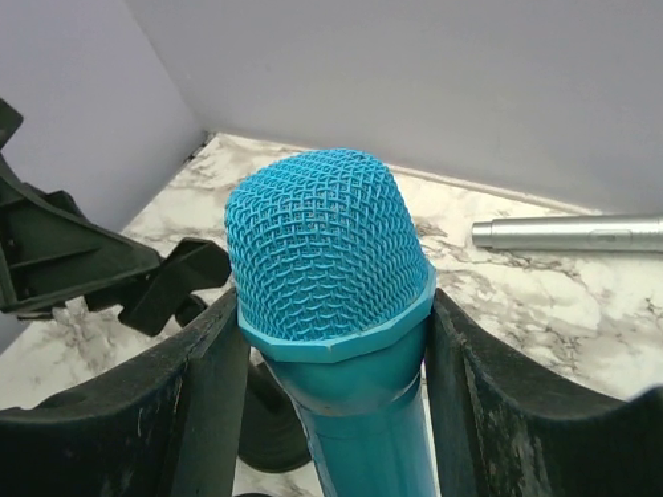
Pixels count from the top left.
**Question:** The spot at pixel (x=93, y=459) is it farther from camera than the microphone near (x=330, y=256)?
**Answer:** no

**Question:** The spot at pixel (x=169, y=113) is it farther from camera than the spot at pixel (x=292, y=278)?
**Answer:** yes

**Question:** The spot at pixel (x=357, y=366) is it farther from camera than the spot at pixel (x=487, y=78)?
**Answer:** no

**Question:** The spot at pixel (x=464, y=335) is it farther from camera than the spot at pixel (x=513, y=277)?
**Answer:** no

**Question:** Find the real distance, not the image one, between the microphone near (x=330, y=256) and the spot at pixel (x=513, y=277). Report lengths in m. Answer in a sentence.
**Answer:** That's roughly 0.445 m.

